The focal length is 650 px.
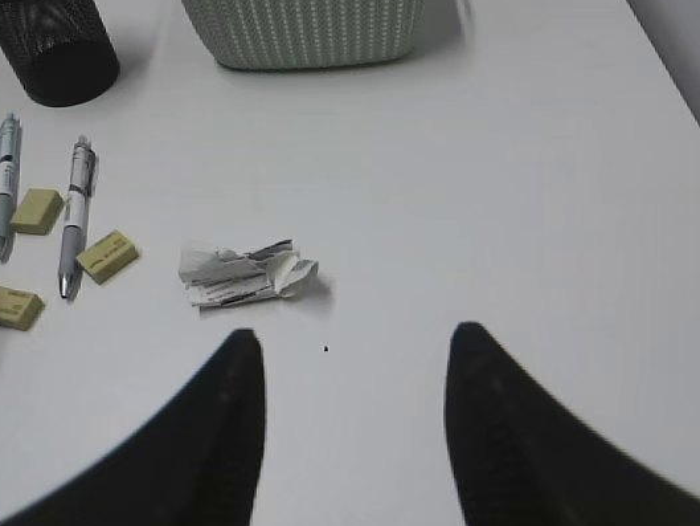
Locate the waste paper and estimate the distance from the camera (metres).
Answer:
(245, 274), 0.389 metres

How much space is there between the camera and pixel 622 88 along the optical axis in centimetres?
48.7

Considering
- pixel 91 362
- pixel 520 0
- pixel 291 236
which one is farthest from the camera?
pixel 520 0

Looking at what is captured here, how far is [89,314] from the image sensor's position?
1.314 feet

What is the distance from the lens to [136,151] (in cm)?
48.2

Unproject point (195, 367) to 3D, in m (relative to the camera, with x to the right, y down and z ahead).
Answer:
(-0.088, 0.059, 0.374)

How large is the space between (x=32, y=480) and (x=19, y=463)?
1.3 centimetres

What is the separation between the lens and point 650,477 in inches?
2.93

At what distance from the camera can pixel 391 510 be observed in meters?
0.32

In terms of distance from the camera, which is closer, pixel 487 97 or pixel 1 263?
pixel 1 263

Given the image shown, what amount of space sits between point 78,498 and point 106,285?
364 millimetres

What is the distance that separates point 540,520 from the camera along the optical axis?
0.235 feet

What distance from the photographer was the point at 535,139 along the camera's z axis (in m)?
0.46

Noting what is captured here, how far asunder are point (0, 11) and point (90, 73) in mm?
75

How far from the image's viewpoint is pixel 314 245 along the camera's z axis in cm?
41.9

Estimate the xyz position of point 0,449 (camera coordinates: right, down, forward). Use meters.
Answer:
(-0.185, 0.099, 0.355)

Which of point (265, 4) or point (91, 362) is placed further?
point (265, 4)

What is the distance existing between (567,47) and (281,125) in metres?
0.24
